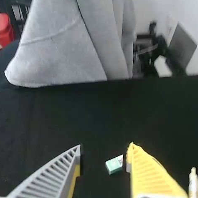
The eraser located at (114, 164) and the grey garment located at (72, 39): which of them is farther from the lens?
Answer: The farther one is the grey garment.
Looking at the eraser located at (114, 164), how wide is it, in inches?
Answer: Around 1.0 in, I'd say.
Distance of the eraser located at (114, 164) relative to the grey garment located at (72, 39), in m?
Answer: Approximately 0.218 m.
